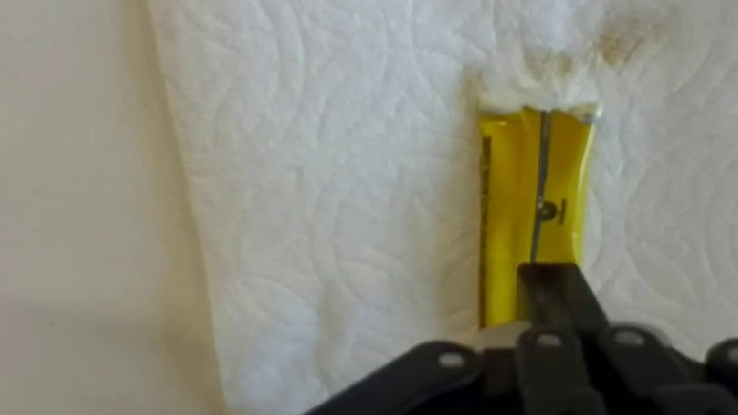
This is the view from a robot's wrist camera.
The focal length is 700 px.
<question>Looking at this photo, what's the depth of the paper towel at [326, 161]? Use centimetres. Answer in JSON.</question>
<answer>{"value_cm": 17.8}</answer>
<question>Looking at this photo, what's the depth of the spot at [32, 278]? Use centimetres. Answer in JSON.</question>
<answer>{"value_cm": 20.2}</answer>
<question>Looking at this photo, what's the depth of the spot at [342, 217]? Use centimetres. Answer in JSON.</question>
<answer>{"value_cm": 18.3}</answer>
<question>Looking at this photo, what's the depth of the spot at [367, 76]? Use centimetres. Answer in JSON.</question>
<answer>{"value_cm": 17.0}</answer>
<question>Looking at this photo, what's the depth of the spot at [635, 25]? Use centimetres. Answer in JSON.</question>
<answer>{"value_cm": 15.8}</answer>
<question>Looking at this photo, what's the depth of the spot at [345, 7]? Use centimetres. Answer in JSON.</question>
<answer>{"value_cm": 16.4}</answer>
